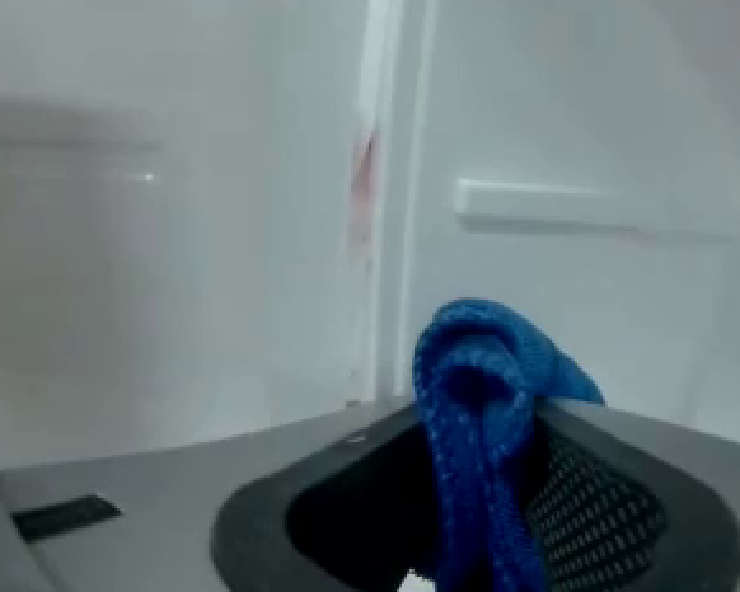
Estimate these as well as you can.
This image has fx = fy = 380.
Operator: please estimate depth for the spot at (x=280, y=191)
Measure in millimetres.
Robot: Roughly 142 mm from the viewpoint.
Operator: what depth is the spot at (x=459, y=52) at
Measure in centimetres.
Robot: Depth: 10 cm.
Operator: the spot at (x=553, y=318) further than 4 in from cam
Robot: yes
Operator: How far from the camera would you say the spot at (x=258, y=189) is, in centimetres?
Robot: It's roughly 15 cm from the lens.
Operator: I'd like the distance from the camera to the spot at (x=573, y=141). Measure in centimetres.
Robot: Around 11 cm.
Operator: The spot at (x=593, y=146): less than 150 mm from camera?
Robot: yes
